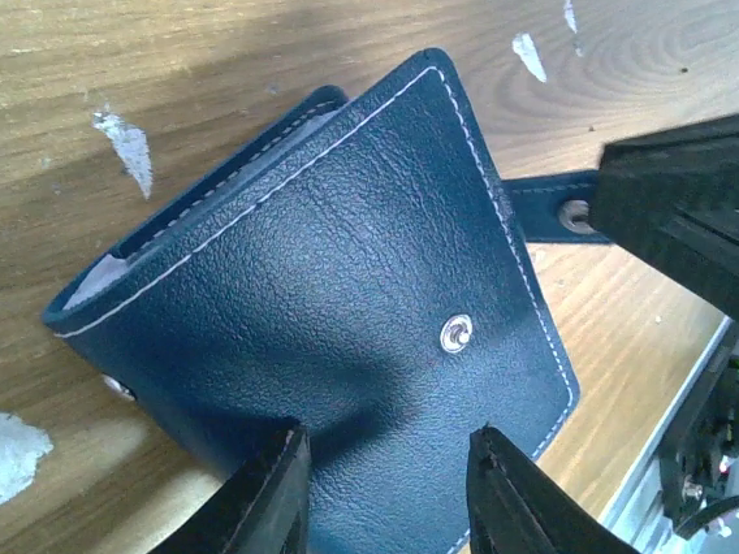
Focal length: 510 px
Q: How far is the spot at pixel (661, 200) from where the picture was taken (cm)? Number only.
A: 9.6
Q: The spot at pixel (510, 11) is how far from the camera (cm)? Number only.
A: 16.3
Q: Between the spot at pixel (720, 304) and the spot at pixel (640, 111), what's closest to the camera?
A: spot at pixel (720, 304)
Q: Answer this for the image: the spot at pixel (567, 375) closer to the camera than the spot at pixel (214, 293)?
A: no
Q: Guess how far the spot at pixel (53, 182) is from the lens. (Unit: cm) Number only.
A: 8.3
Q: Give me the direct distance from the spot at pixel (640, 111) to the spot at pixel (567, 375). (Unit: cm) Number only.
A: 16.4
